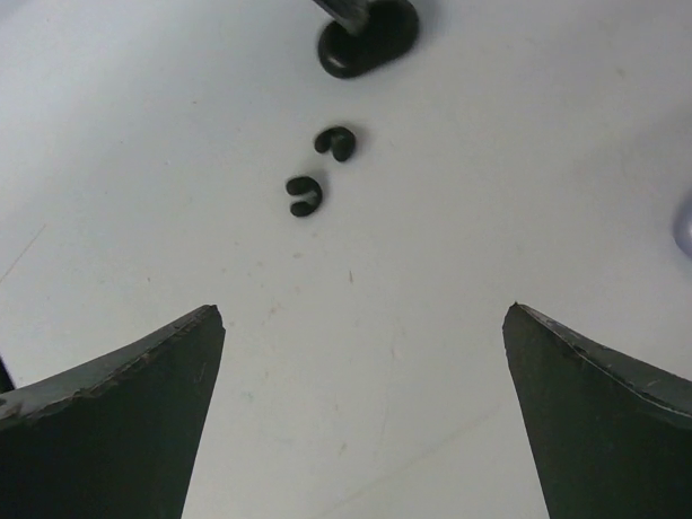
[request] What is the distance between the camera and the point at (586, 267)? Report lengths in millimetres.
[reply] About 294 millimetres.
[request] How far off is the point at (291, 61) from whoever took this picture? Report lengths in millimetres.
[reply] About 323 millimetres.
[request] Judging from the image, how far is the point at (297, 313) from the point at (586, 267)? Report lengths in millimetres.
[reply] About 184 millimetres.
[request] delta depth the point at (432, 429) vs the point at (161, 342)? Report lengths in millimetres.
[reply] About 193 millimetres.
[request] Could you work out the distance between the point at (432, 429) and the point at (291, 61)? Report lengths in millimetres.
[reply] About 256 millimetres.
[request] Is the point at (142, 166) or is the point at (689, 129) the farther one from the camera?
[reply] The point at (142, 166).
